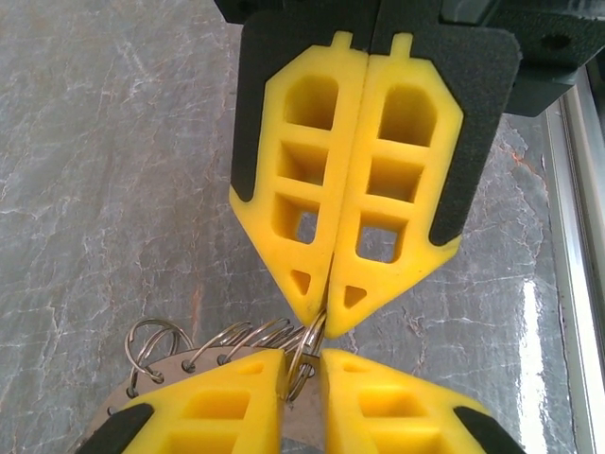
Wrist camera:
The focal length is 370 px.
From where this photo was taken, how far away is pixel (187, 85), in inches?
Pixel (187, 85) sits about 13.0 in away.
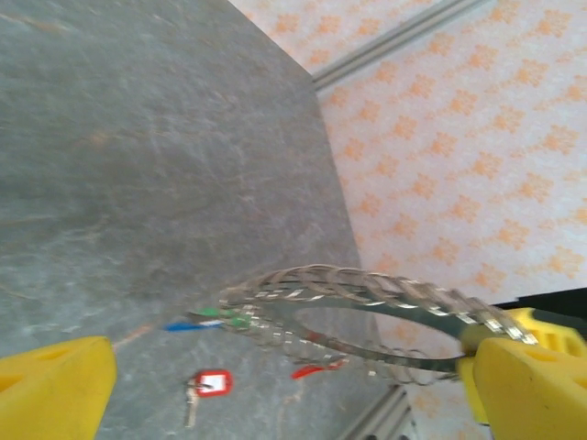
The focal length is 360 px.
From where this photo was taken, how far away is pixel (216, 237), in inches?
Pixel (216, 237) sits about 15.9 in away.
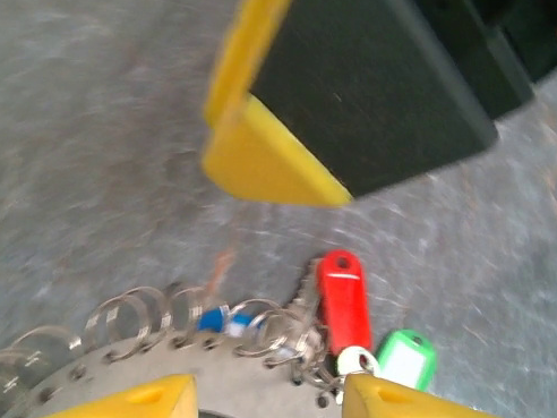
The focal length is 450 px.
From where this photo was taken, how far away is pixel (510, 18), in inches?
Pixel (510, 18) sits about 3.7 in away.
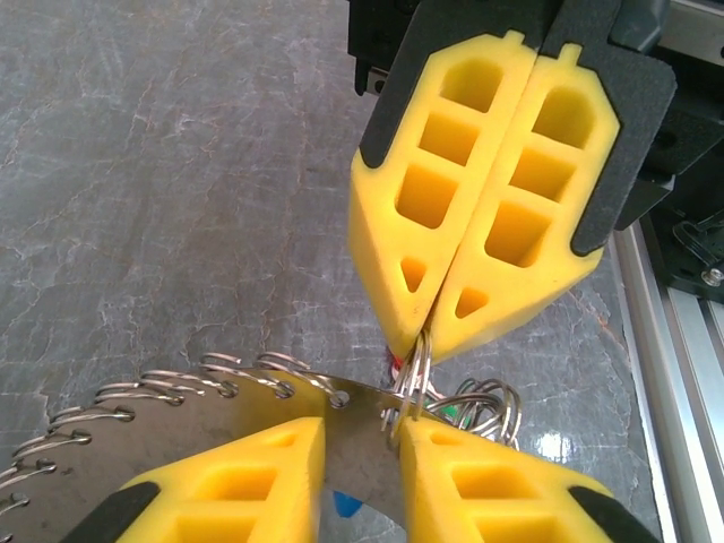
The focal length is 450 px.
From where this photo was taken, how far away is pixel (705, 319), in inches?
Pixel (705, 319) sits about 12.1 in away.
